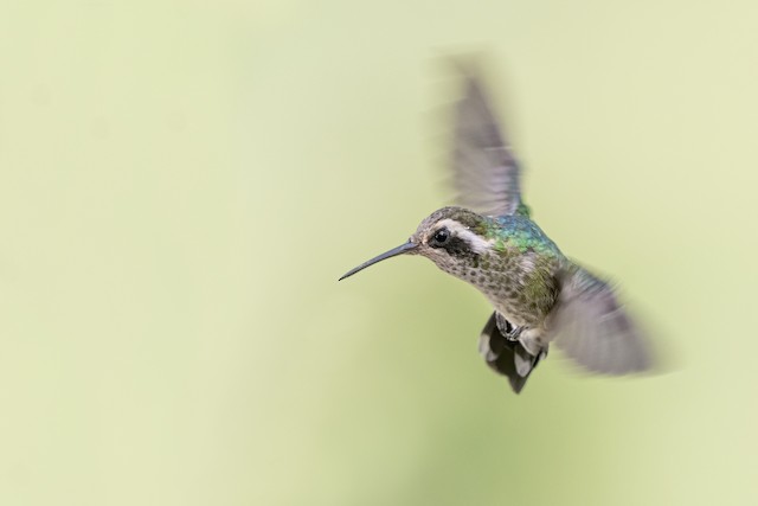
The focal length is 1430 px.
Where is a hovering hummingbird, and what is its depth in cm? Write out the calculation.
Location: (518, 262)
Opposite edges: (456, 108), (593, 371)
Apparent span = sqrt((593 - 456)^2 + (371 - 108)^2) = 297 px
Physical span: about 6.6 cm
Distance = focal length * physical span / apparent span = 1430 * 6.6 / 297 = 31.8 cm
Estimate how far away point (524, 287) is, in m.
0.318
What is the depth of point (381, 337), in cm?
46.8
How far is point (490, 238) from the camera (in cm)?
31.4
